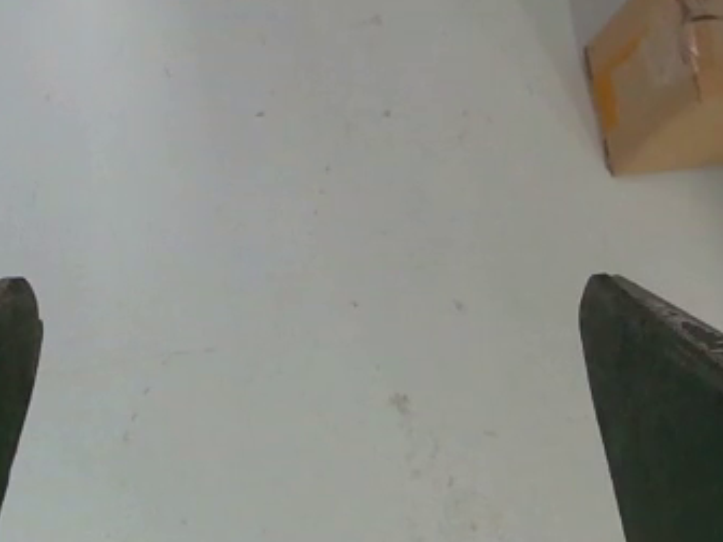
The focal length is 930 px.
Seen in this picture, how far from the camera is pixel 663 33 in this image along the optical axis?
547 mm

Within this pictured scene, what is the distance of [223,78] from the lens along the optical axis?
59.5 cm

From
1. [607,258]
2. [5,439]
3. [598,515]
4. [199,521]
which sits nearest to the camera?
[5,439]

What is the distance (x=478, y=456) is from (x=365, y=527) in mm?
78

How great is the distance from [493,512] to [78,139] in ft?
1.09

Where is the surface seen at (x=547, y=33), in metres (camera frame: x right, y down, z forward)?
(0.132, -0.170, 0.654)

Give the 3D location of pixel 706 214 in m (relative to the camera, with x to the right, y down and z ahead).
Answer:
(0.232, -0.039, 0.635)

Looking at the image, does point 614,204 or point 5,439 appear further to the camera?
point 614,204

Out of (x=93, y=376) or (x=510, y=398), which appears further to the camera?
(x=510, y=398)

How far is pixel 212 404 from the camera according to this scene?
0.53 m

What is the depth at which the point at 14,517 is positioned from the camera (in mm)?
495

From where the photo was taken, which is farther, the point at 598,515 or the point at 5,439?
the point at 598,515

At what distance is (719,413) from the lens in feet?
0.34

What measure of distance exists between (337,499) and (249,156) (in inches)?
8.41

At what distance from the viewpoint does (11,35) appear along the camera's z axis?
1.887 ft

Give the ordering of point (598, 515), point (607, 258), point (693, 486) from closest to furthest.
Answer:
point (693, 486), point (598, 515), point (607, 258)

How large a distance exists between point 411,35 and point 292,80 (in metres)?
0.09

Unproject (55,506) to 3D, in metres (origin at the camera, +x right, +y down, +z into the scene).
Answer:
(-0.164, 0.125, 0.500)

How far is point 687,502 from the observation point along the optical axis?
0.11m

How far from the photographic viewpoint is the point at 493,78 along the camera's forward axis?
0.64m

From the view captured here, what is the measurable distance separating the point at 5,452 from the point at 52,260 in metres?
0.42

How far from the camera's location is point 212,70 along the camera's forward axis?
0.59 m

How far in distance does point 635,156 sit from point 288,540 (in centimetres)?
31.9
